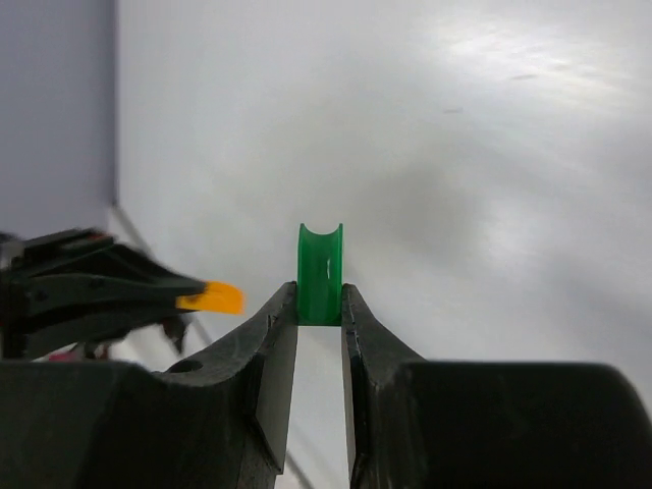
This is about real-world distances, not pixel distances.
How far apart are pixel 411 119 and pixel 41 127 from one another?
2.374 feet

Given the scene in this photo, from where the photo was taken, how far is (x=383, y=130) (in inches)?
11.36

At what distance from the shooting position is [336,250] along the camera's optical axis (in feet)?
0.460

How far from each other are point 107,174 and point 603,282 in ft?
2.879

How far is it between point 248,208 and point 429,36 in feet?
0.874

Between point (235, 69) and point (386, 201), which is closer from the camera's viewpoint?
point (386, 201)

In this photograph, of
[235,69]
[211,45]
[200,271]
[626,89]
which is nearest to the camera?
[626,89]

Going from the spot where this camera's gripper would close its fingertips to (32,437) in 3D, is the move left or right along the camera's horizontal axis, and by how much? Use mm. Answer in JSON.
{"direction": "left", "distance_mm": 18}

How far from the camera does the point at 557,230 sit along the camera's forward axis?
0.214 m

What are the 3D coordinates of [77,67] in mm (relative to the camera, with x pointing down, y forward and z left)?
(-301, 681, 442)

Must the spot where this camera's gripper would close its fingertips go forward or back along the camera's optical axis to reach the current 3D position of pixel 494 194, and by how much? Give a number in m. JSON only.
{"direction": "forward", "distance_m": 0.087}

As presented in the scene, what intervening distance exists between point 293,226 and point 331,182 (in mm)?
71

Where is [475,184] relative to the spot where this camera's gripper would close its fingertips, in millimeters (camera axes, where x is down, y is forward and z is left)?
(-54, 94, -91)

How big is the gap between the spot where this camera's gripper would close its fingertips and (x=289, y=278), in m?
0.262

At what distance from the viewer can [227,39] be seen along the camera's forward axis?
0.419 m

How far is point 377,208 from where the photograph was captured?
1.002 feet

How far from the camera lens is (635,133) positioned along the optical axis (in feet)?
0.597

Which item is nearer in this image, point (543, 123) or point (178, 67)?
point (543, 123)

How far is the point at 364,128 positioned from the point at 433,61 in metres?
0.071

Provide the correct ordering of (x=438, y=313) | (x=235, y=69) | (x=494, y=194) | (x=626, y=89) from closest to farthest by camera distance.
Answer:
(x=626, y=89) < (x=494, y=194) < (x=438, y=313) < (x=235, y=69)

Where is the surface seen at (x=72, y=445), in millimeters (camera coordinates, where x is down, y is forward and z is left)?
(16, 30, 20)

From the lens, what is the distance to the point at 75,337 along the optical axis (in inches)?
9.98

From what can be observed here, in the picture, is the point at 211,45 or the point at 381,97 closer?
the point at 381,97

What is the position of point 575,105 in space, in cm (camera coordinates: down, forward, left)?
(-6.8, 19.8, -12.0)

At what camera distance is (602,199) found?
19.6cm

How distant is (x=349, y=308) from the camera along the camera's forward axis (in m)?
0.115

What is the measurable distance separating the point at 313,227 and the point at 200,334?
33.8 cm
